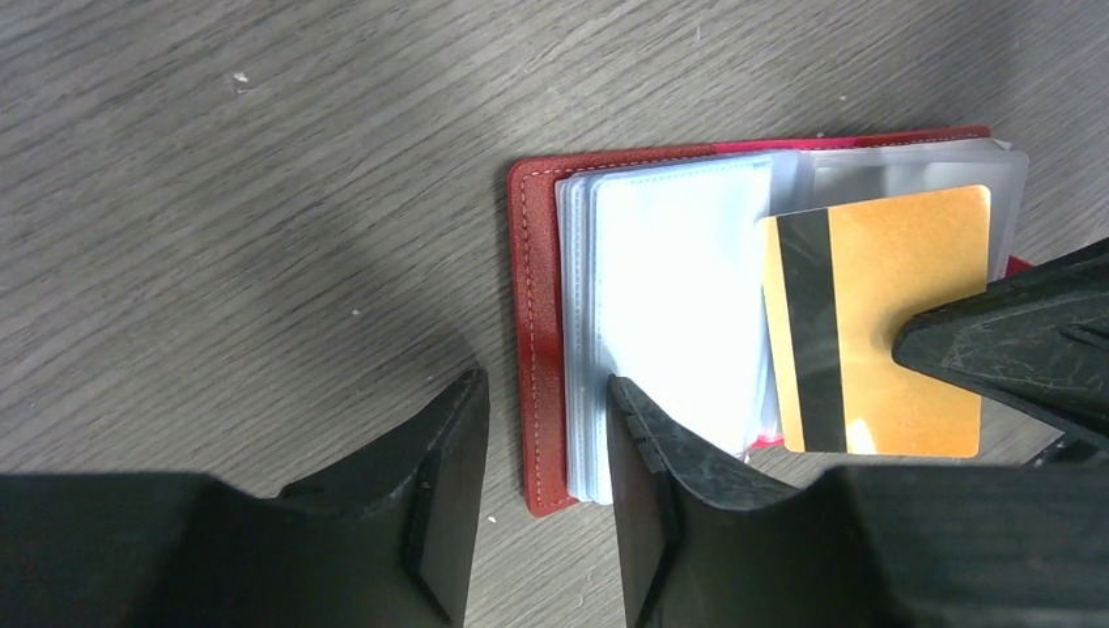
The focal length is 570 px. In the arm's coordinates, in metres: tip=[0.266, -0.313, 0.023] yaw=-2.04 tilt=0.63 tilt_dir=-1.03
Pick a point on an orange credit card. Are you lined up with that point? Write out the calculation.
Orange credit card: at (871, 261)
Where the gripper would land if lowered straight down: (536, 378)
Error right in the picture ≈ 0.088 m
Error up in the picture ≈ 0.030 m
Picture right, in the arm's axes = (cos(yaw), sin(yaw)) = (cos(-2.04), sin(-2.04)) = (-0.452, -0.892)
Picture up, in the arm's axes = (-sin(yaw), cos(yaw)) = (0.892, -0.452)
Move = error right · picture right + error up · picture up = 0.088 · (-0.452, -0.892) + 0.030 · (0.892, -0.452) = (-0.013, -0.092) m
Target = tip + move = (0.266, -0.313) + (-0.013, -0.092) = (0.253, -0.405) m
Length of the move = √((-0.013)² + (-0.092)²) = 0.093 m
Lined up (within 0.02 m)? 0.093 ≥ 0.02, so no
